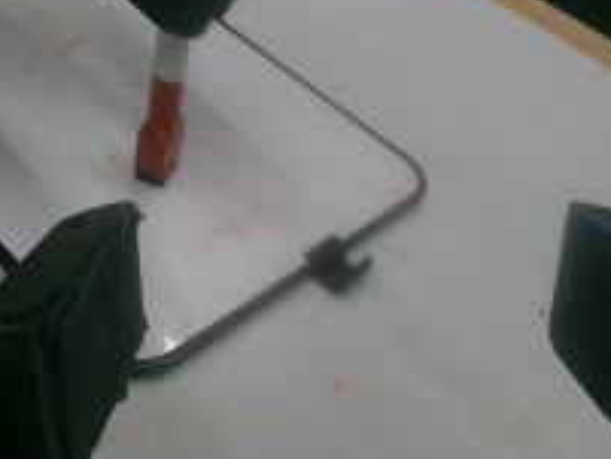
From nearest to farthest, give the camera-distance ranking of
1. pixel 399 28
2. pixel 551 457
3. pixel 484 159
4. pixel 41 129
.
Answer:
1. pixel 551 457
2. pixel 41 129
3. pixel 484 159
4. pixel 399 28

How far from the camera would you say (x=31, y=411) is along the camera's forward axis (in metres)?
0.067

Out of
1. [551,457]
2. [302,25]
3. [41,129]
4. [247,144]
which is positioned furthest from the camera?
[302,25]

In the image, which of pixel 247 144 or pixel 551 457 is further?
pixel 247 144

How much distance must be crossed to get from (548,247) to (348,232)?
0.089 meters

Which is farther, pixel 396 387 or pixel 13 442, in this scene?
pixel 396 387

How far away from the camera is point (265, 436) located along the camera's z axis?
0.181 metres

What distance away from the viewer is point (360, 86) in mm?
320

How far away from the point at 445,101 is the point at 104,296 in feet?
0.910

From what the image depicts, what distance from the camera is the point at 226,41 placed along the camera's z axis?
31.2cm

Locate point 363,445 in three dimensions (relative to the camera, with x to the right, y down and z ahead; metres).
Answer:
(0.016, 0.061, 0.186)

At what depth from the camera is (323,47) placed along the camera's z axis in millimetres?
338

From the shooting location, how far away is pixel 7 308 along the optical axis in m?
0.068

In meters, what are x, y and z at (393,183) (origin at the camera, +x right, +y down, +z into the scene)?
(0.036, -0.019, 0.269)

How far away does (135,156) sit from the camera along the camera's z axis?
0.735 feet

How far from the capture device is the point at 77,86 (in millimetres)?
260

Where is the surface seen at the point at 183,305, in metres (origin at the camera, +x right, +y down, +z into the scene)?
(-0.037, 0.023, 0.200)

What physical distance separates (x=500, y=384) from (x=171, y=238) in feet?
0.383

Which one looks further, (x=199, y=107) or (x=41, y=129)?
(x=199, y=107)

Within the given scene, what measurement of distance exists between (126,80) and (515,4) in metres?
0.313

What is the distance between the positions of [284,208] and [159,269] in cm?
5.5

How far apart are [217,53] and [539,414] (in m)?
0.203

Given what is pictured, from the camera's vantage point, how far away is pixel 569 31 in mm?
463
